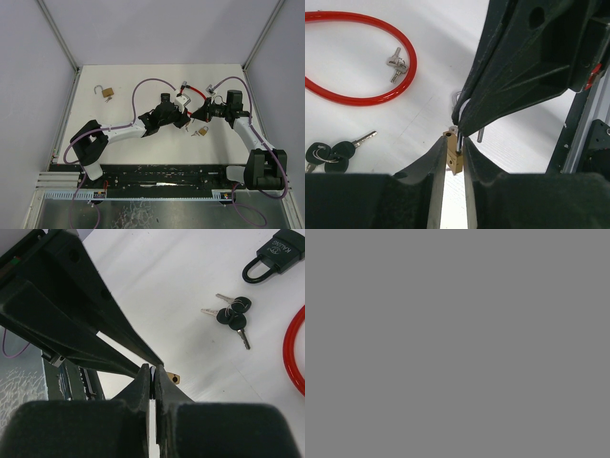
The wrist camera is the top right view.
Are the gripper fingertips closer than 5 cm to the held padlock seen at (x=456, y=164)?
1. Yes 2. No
1.
